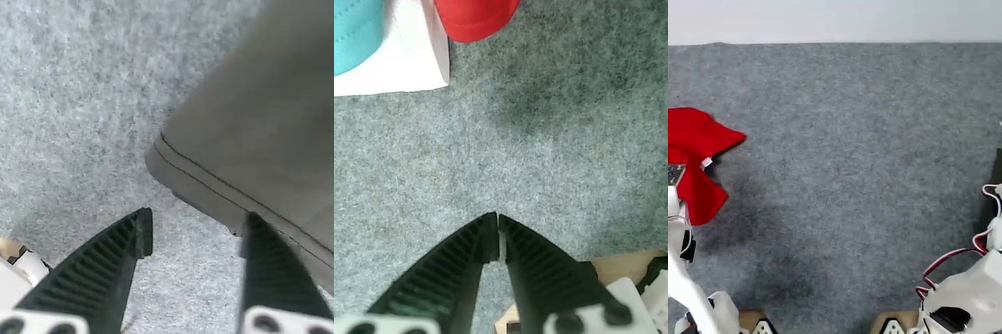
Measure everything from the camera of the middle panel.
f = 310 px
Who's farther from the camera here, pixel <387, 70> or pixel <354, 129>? pixel <354, 129>
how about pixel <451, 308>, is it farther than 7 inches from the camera nope
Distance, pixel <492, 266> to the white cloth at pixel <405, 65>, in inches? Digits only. 5.0
